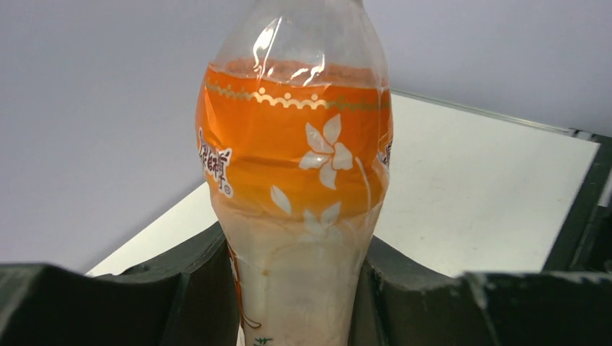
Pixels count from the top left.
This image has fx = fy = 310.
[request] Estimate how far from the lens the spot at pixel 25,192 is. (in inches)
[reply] Around 21.4 in.
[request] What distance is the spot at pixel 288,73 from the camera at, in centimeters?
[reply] It's 6.3 cm away.
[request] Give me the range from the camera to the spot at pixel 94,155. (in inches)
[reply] The spot at pixel 94,155 sits about 23.7 in away.
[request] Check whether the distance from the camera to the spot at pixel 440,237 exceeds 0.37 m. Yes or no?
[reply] Yes.
